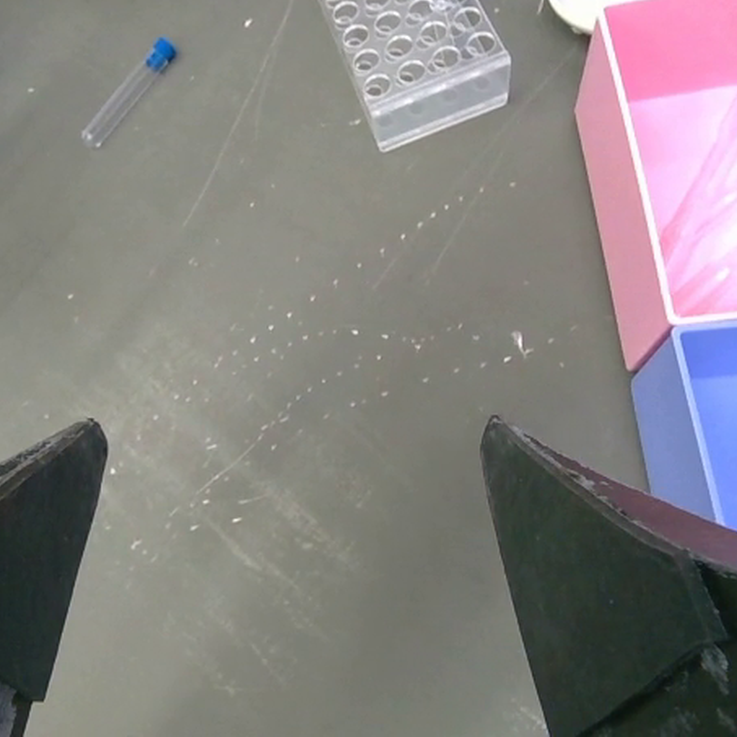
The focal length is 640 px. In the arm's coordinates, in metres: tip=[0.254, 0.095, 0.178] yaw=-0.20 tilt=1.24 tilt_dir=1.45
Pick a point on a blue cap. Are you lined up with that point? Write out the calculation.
Blue cap: at (163, 52)
Where the gripper would land if it went straight down: (374, 513)
Offset right in the picture ≈ -0.126 m
Offset up in the picture ≈ 0.290 m
Picture right, in the arm's axes = (cos(yaw), sin(yaw)) = (cos(-0.20), sin(-0.20)) = (0.980, -0.199)
Picture up, in the arm's axes = (-sin(yaw), cos(yaw)) = (0.199, 0.980)
Move = offset right × picture right + offset up × picture up = -0.126 × (0.980, -0.199) + 0.290 × (0.199, 0.980) = (-0.066, 0.309) m
Goal = tip + move = (0.254, 0.095) + (-0.066, 0.309) = (0.188, 0.404) m
Distance to move = √((-0.066)² + 0.309²) = 0.316 m
Lined up (within 0.02 m)? 0.316 ≥ 0.02, so no
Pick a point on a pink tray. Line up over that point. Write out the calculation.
Pink tray: at (705, 101)
Where the gripper would land if it went straight down: (374, 513)
Offset right in the picture ≈ 0.176 m
Offset up in the picture ≈ 0.199 m
Picture right, in the arm's axes = (cos(yaw), sin(yaw)) = (cos(-0.20), sin(-0.20)) = (0.980, -0.199)
Picture up, in the arm's axes = (-sin(yaw), cos(yaw)) = (0.199, 0.980)
Move = offset right × picture right + offset up × picture up = 0.176 × (0.980, -0.199) + 0.199 × (0.199, 0.980) = (0.212, 0.160) m
Goal = tip + move = (0.254, 0.095) + (0.212, 0.160) = (0.466, 0.255) m
Distance to move = √(0.212² + 0.160²) = 0.266 m
Lined up already (within 0.02 m)? 0.266 ≥ 0.02, so no
